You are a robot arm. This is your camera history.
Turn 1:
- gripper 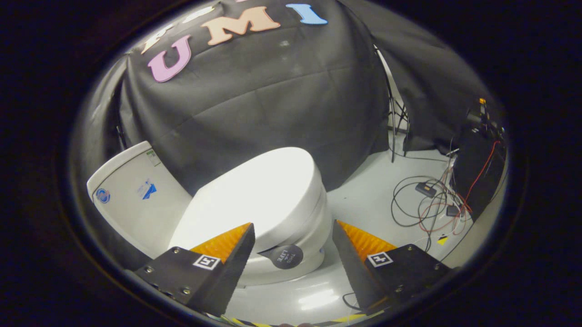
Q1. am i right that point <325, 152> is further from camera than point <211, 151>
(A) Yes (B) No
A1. A

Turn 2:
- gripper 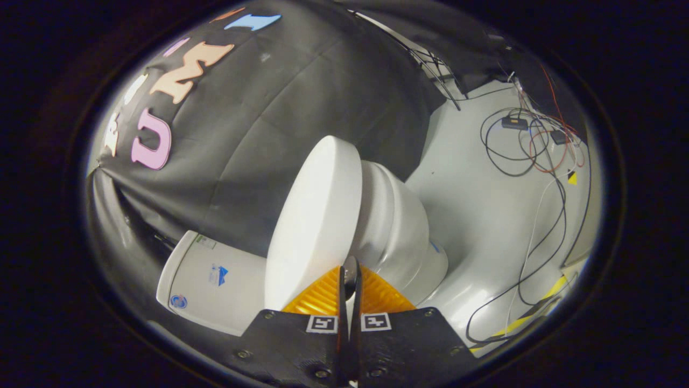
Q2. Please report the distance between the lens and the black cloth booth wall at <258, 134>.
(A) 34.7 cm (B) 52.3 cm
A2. B

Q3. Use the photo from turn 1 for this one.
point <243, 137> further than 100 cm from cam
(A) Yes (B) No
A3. B

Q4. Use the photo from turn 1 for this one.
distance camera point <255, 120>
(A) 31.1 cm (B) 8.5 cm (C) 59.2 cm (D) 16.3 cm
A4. C

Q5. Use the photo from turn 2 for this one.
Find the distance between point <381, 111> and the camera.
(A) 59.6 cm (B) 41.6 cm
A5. A

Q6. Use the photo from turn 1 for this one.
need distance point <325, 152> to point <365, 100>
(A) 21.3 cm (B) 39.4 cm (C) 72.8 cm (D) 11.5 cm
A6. B

